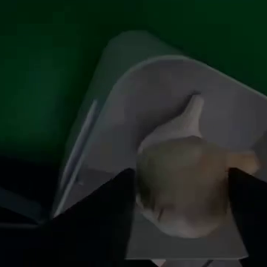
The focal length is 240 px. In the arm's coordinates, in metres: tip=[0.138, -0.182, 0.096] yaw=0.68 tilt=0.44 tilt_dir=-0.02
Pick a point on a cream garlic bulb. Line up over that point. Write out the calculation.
Cream garlic bulb: pixel (183, 186)
Where the gripper would land: (183, 177)
Gap right in the image ≈ -0.004 m
Gap up in the image ≈ 0.005 m (measured parallel to the ground, though from here the point appears below the landing spot)
Image right, in the arm's axes = (cos(yaw), sin(yaw)) = (cos(0.68), sin(0.68)) = (0.778, 0.629)
Image up, in the arm's axes = (-sin(yaw), cos(yaw)) = (-0.629, 0.778)
Move = gap right * image right + gap up * image up = -0.004 * (0.778, 0.629) + 0.005 * (-0.629, 0.778) = (-0.006, 0.001) m
Goal = tip + move = (0.138, -0.182) + (-0.006, 0.001) = (0.132, -0.181) m
Length of the move = sqrt((-0.006)^2 + 0.001^2) = 0.006 m
Already lined up (within 0.02 m)? 0.006 < 0.02, so yes
